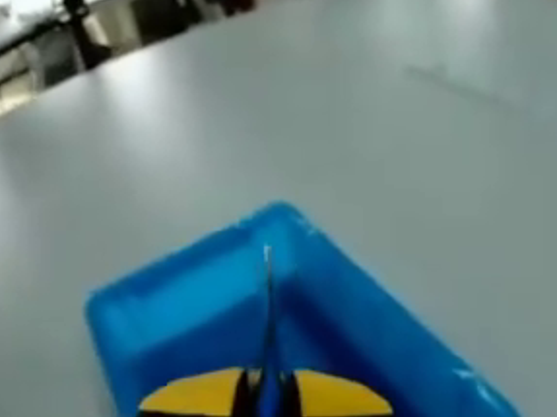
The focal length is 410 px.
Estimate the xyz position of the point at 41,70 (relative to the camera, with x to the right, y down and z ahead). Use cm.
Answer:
(-132.6, -74.6, 194.5)

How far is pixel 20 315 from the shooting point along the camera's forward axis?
0.252 metres

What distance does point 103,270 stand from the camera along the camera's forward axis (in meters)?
0.281

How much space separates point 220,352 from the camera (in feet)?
0.715

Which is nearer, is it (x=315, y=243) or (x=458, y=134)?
(x=315, y=243)

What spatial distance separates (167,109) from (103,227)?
0.207 metres

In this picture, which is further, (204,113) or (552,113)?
(204,113)

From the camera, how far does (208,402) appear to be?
0.088 m

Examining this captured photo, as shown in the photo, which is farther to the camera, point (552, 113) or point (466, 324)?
point (552, 113)

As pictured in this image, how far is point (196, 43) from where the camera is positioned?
2.184 feet

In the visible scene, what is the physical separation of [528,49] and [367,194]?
0.411 m

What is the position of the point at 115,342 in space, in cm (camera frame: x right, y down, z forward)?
(-7.9, 6.7, 18.5)

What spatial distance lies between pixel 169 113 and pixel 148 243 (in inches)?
8.48

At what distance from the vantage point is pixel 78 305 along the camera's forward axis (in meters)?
0.257

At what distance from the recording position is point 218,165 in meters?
0.365

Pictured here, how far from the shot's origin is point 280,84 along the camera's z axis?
0.481m

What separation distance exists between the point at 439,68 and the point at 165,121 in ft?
1.103
